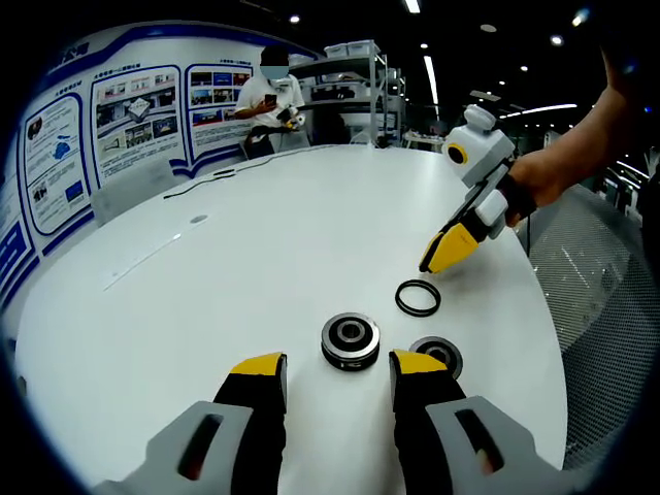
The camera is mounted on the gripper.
Q: For my depth test, please say which of the point at x=318, y=150 and the point at x=414, y=123 is the farther object.
A: That would be the point at x=414, y=123.
Q: depth of the point at x=282, y=246
A: About 28 centimetres.
Q: From where this photo was taken, how far away is the point at x=241, y=122?
A: 209 centimetres or so.
Q: How much extra depth does the point at x=170, y=116 have over the point at x=407, y=220?
A: The point at x=170, y=116 is 96 centimetres farther back.
Q: distance from the point at x=241, y=122 to the point at x=282, y=246?
A: It comes to 260 centimetres.
